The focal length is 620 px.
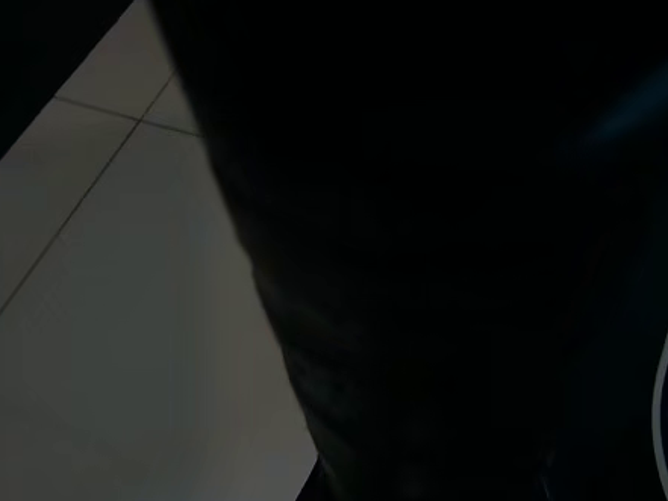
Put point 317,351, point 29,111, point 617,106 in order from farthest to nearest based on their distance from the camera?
point 29,111 > point 317,351 > point 617,106

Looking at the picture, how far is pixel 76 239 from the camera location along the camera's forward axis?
2.716 feet

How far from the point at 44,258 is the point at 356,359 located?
838mm

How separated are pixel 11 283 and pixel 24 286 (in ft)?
0.068

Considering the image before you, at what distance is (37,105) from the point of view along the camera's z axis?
0.885m

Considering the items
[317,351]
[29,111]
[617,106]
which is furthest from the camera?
[29,111]

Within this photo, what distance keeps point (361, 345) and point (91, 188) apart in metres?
0.838

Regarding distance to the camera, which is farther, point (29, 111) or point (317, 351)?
point (29, 111)

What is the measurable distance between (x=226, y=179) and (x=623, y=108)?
46 millimetres

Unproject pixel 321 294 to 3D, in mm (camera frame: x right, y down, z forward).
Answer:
(-1, 6, 79)

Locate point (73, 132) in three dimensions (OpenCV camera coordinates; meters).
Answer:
(-0.367, -0.167, 0.868)

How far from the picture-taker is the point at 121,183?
2.756 ft

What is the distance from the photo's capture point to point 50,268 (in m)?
0.822

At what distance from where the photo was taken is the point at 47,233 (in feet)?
2.746

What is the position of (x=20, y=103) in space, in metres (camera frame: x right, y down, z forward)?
(-0.453, -0.213, 0.888)

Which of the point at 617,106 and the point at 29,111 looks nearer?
the point at 617,106

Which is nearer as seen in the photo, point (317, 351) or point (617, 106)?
point (617, 106)

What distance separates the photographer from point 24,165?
867 mm

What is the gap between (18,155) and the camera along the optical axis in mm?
872

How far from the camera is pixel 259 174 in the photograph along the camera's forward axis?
0.224 ft

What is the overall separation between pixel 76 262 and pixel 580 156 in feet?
2.755

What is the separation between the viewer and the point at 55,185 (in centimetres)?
85.4
